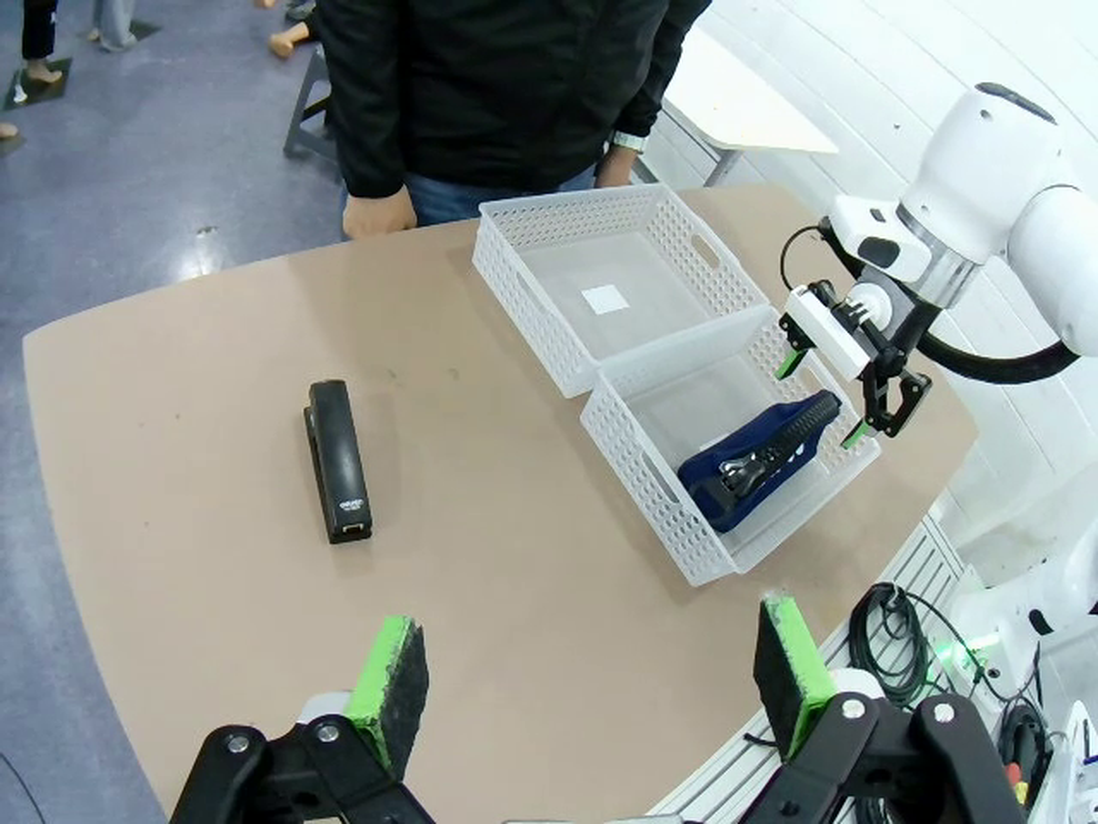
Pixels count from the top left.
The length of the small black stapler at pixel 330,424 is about 0.119 m.
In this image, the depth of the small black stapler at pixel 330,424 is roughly 0.426 m.
